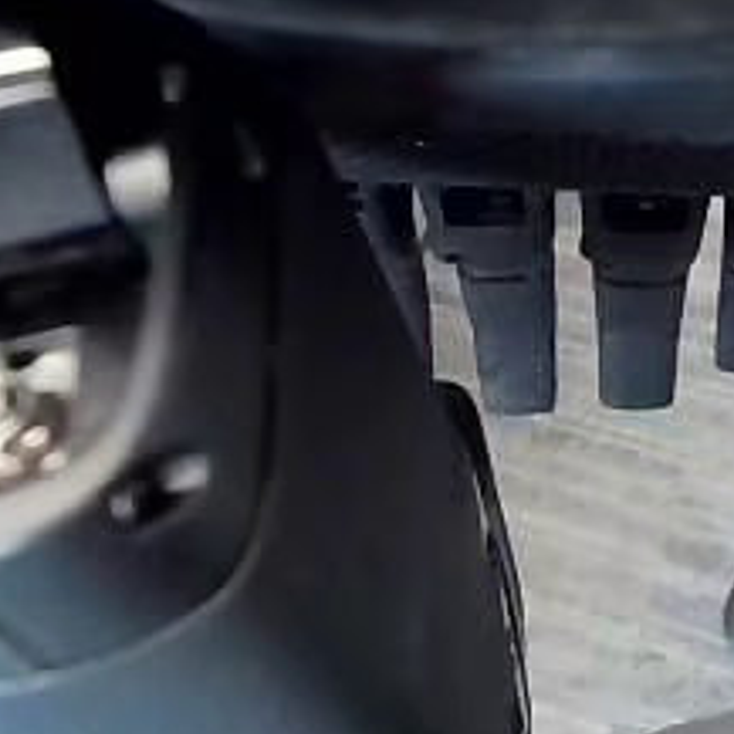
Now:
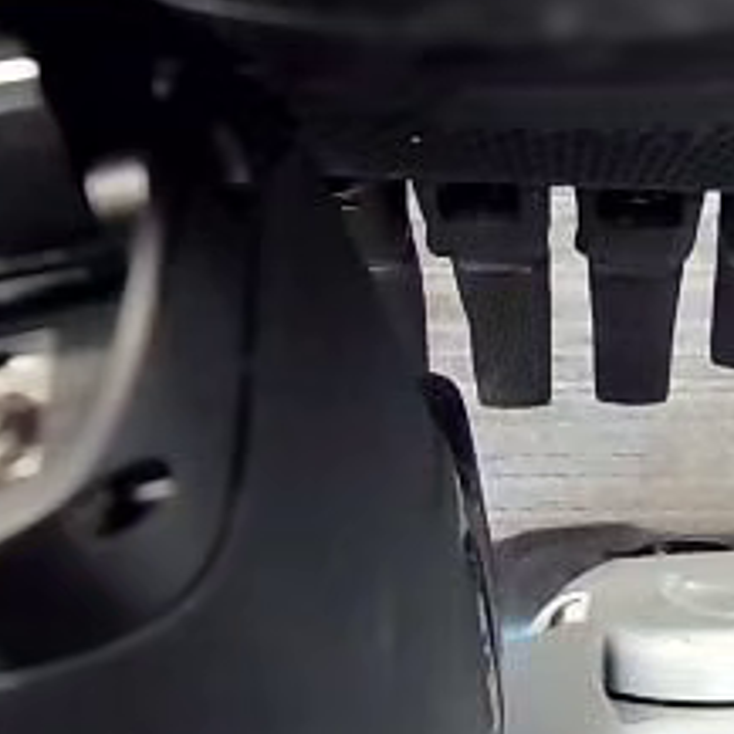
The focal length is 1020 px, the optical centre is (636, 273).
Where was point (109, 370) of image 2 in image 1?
moved
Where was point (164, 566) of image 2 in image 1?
on the gripper
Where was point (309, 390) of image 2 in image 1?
on the gripper
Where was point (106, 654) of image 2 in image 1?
on the gripper
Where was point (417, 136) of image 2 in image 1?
on the gripper
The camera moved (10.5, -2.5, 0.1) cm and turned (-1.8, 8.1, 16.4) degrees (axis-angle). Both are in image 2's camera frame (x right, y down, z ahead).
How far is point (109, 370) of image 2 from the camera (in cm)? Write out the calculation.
Match in image 1: it moved, so can't triangulate
Depth by eye ≈ 4.9 cm
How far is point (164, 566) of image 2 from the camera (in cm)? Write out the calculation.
Match in image 1: it moves with the camera, so can't triangulate
Depth by eye ≈ 5.2 cm
